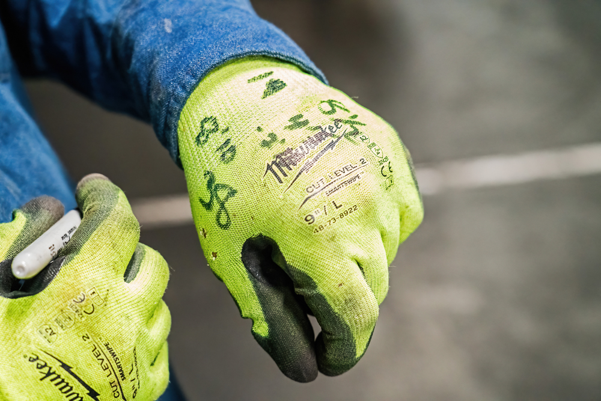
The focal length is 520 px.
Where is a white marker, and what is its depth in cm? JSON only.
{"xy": [45, 246], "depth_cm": 26.6}
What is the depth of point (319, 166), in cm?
28.6
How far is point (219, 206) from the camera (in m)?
0.297
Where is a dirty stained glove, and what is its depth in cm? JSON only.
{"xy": [295, 208], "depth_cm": 28.1}
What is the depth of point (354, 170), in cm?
29.2
